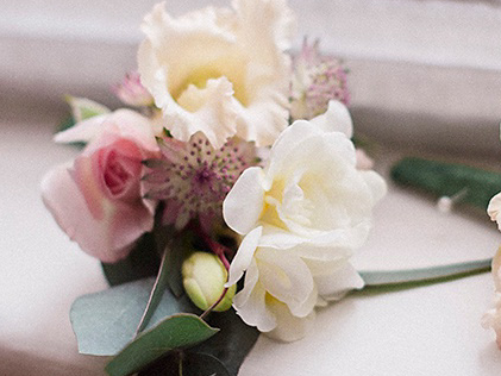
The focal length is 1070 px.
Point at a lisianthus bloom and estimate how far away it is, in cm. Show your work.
Pixel: (299, 225)
Edge pixels: (268, 332), (334, 101)
Apparent span = √((334 − 268)² + (332 − 101)²) = 240 px
Actual span ≈ 6.0 cm
Distance = focal length × actual span ÷ apparent span = 1070 × 6.0 ÷ 240 = 26.8 cm
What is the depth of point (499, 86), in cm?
33.3
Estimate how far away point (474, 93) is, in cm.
33.8
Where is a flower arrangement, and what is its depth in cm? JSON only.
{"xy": [212, 215], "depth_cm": 28.9}
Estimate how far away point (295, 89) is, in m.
0.296
